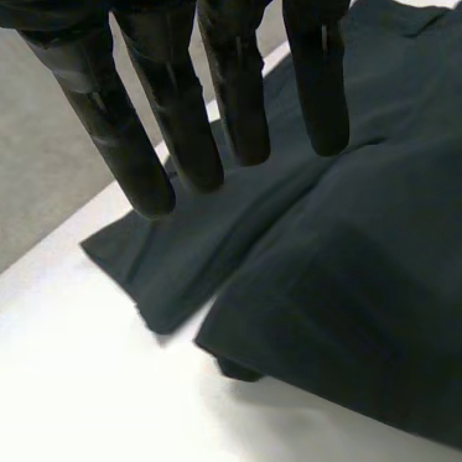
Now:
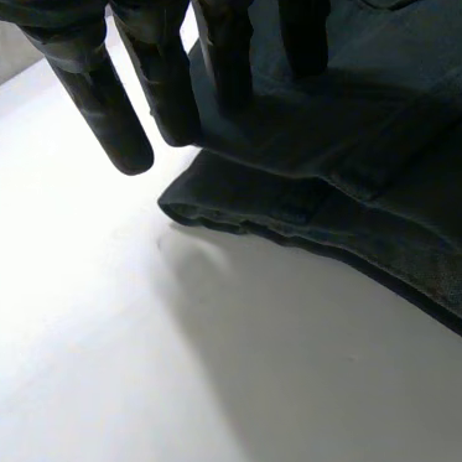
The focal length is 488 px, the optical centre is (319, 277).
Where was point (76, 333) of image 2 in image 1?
[117, 448]
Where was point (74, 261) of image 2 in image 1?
[108, 390]
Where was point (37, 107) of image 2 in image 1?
[60, 267]
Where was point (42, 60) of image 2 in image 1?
[59, 227]
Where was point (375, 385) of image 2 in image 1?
[358, 447]
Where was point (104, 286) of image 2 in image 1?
[135, 406]
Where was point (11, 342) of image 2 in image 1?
out of view
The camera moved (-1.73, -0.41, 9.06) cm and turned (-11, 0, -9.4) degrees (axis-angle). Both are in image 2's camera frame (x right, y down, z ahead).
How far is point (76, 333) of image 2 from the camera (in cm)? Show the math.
In image 1: (117, 448)
Lens distortion: small
With the camera's turn undone = (117, 448) rotated by (11, 0, 9.4) degrees = (108, 315)
Disparity in x = 108 - 76 = 32 px
Pixels from centre = 108 - 319 = -211 px
Depth = (focal length * move right - pixels from centre * move ahead) / disparity = (488 * (-1.73) - (-211) * 9.06) / 32 = (-844.24 - (-1911.66)) / 32 = 1067.42 / 32 = 33.4 cm
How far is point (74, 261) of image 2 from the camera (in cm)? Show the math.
In image 1: (108, 390)
Lens distortion: small
With the camera's turn undone = (108, 390) rotated by (11, 0, 9.4) degrees = (104, 260)
Disparity in x = 104 - 74 = 30 px
Pixels from centre = 104 - 319 = -215 px
Depth = (focal length * move right - pixels from centre * move ahead) / disparity = (488 * (-1.73) - (-215) * 9.06) / 30 = (-844.24 - (-1947.9)) / 30 = 1103.66 / 30 = 36.8 cm
